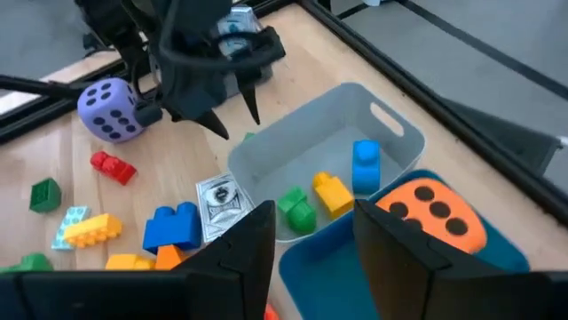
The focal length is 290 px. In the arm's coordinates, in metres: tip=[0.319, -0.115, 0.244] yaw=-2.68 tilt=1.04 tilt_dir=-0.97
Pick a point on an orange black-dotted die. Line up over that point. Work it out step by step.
Orange black-dotted die: pixel (422, 201)
Where the gripper would land: (348, 318)
Offset right in the picture ≈ 0.081 m
Offset up in the picture ≈ 0.080 m
Picture right, in the arm's axes = (cos(yaw), sin(yaw)) = (cos(-2.68), sin(-2.68)) = (-0.895, -0.445)
Picture up, in the arm's axes = (-sin(yaw), cos(yaw)) = (0.445, -0.895)
Move = offset right × picture right + offset up × picture up = 0.081 × (-0.895, -0.445) + 0.080 × (0.445, -0.895) = (-0.037, -0.108) m
Goal = tip + move = (0.319, -0.115) + (-0.037, -0.108) = (0.282, -0.223) m
Length of the move = √((-0.037)² + (-0.108)²) = 0.114 m
Already lined up (within 0.02 m)? 0.114 ≥ 0.02, so no
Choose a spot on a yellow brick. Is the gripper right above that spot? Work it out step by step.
Yellow brick: pixel (335, 196)
Where the gripper would land: (348, 318)
Offset right in the picture ≈ 0.002 m
Offset up in the picture ≈ 0.119 m
Picture right, in the arm's axes = (cos(yaw), sin(yaw)) = (cos(-2.68), sin(-2.68)) = (-0.895, -0.445)
Picture up, in the arm's axes = (-sin(yaw), cos(yaw)) = (0.445, -0.895)
Move = offset right × picture right + offset up × picture up = 0.002 × (-0.895, -0.445) + 0.119 × (0.445, -0.895) = (0.051, -0.107) m
Goal = tip + move = (0.319, -0.115) + (0.051, -0.107) = (0.370, -0.222) m
Length of the move = √(0.051² + (-0.107)²) = 0.119 m
Lined up (within 0.02 m)? 0.119 ≥ 0.02, so no
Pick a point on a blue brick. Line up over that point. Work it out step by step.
Blue brick: pixel (174, 226)
Where the gripper would land: (348, 318)
Offset right in the picture ≈ -0.200 m
Offset up in the picture ≈ 0.103 m
Picture right, in the arm's axes = (cos(yaw), sin(yaw)) = (cos(-2.68), sin(-2.68)) = (-0.895, -0.445)
Picture up, in the arm's axes = (-sin(yaw), cos(yaw)) = (0.445, -0.895)
Move = offset right × picture right + offset up × picture up = -0.200 × (-0.895, -0.445) + 0.103 × (0.445, -0.895) = (0.225, -0.003) m
Goal = tip + move = (0.319, -0.115) + (0.225, -0.003) = (0.544, -0.118) m
Length of the move = √(0.225² + (-0.003)²) = 0.225 m
Already lined up (within 0.02 m)? 0.225 ≥ 0.02, so no
